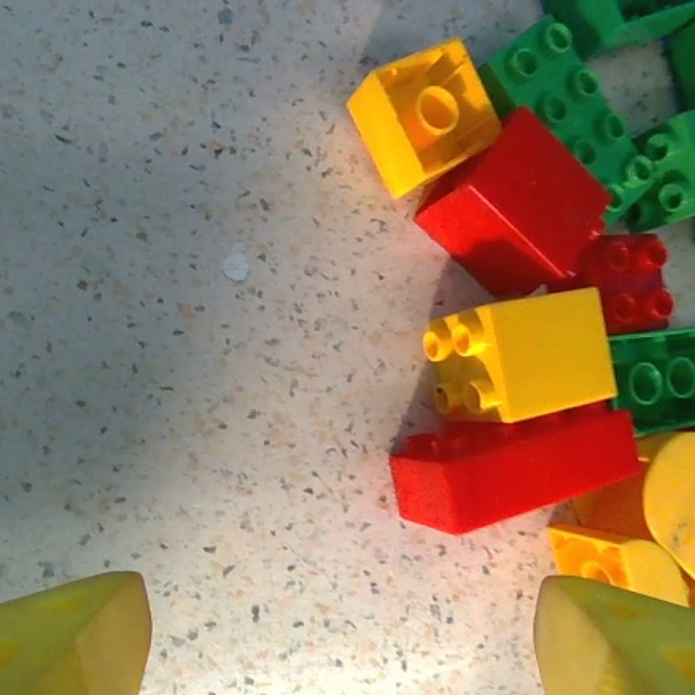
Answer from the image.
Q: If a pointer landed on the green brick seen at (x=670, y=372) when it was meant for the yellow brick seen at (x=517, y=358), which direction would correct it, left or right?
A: Left
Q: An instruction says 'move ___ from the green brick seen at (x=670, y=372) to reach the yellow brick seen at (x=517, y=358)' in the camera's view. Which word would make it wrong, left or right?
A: Right
